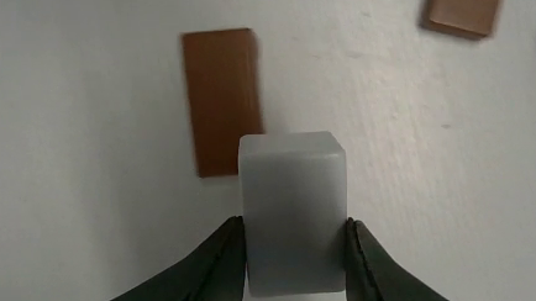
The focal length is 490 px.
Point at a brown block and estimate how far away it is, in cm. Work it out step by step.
Position in the image: (220, 58)
Opposite edges: (217, 31), (232, 174)
Size in the image = sqrt((232 - 217)^2 + (174 - 31)^2) = 144 px
Actual size ≈ 5.8 cm
Distance = focal length * actual size / size in the image = 490 * 5.8 / 144 = 19.7 cm
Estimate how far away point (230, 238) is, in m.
0.12
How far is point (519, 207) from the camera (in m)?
0.24
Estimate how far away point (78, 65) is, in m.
0.22
